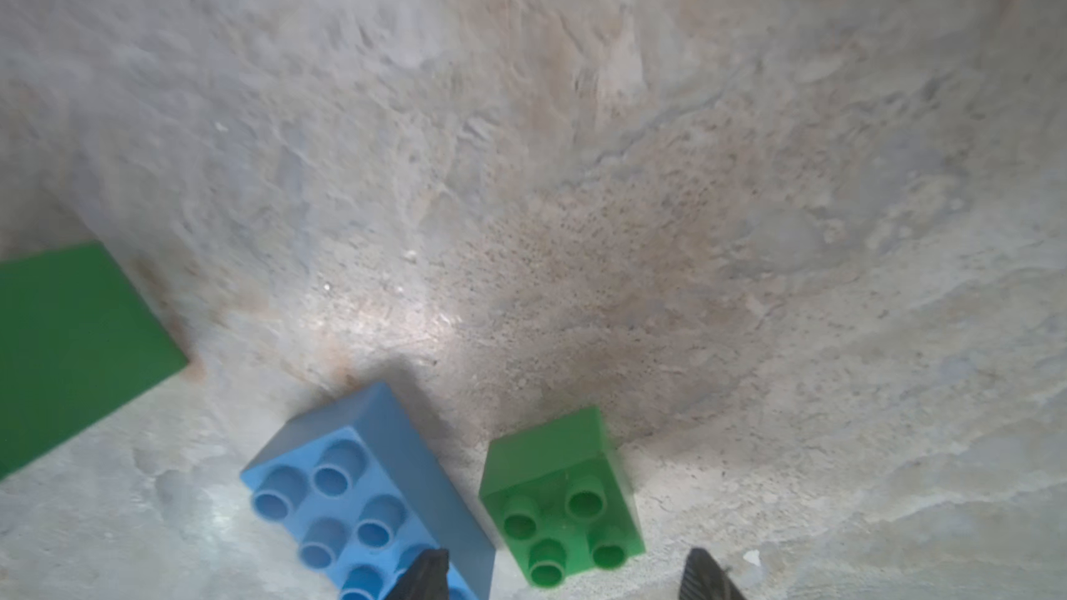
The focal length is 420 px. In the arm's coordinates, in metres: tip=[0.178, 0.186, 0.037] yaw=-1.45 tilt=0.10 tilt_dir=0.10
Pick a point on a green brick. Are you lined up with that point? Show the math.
Green brick: pixel (556, 498)
Going straight down, the gripper lands at: (566, 546)
Offset right in the picture ≈ -0.002 m
Offset up in the picture ≈ 0.012 m
Picture right, in the arm's axes = (cos(yaw), sin(yaw)) = (cos(-1.45), sin(-1.45)) = (0.121, -0.993)
Picture up, in the arm's axes = (-sin(yaw), cos(yaw)) = (0.993, 0.121)
Move = offset right × picture right + offset up × picture up = -0.002 × (0.121, -0.993) + 0.012 × (0.993, 0.121) = (0.012, 0.003) m
Target = tip + move = (0.178, 0.186) + (0.012, 0.003) = (0.190, 0.189) m
Length of the move = √(0.012² + 0.003²) = 0.012 m
Lined up (within 0.02 m)? 0.012 < 0.02, so yes
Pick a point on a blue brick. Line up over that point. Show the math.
Blue brick: pixel (343, 477)
Going straight down, the gripper lands at: (566, 546)
Offset right in the picture ≈ -0.050 m
Offset up in the picture ≈ 0.016 m
Picture right, in the arm's axes = (cos(yaw), sin(yaw)) = (cos(-1.45), sin(-1.45)) = (0.121, -0.993)
Picture up, in the arm's axes = (-sin(yaw), cos(yaw)) = (0.993, 0.121)
Move = offset right × picture right + offset up × picture up = -0.050 × (0.121, -0.993) + 0.016 × (0.993, 0.121) = (0.010, 0.052) m
Target = tip + move = (0.178, 0.186) + (0.010, 0.052) = (0.188, 0.238) m
Length of the move = √(0.010² + 0.052²) = 0.053 m
Lined up already (within 0.02 m)? 0.053 ≥ 0.02, so no
